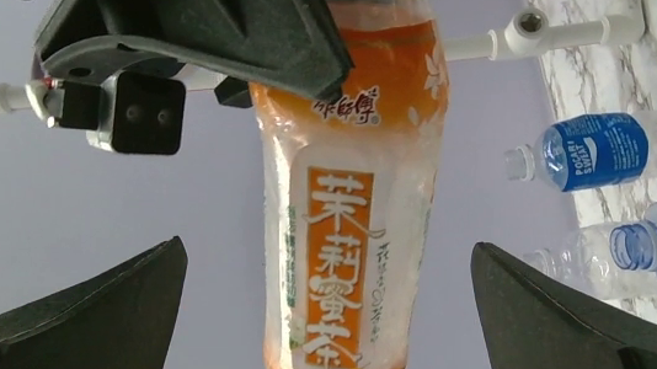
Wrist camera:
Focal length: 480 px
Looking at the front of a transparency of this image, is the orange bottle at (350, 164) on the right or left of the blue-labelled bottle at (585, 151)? Left.
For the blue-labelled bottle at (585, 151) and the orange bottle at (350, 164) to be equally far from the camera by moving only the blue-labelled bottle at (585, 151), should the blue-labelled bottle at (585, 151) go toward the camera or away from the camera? Toward the camera.
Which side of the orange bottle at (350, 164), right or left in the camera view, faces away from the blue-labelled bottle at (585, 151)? Left.
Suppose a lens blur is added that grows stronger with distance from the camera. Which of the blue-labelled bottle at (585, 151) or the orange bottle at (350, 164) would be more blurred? The blue-labelled bottle.
